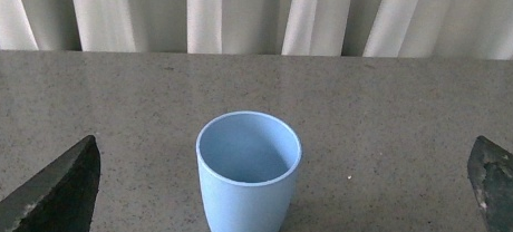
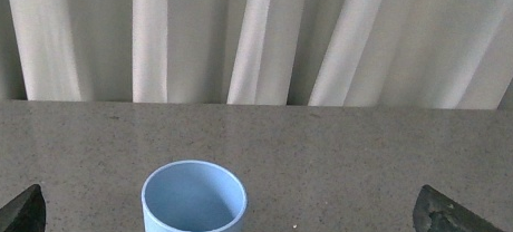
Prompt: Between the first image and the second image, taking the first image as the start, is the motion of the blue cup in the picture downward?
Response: yes

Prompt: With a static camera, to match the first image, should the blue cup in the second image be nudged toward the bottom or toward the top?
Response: toward the top

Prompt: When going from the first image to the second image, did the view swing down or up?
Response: up

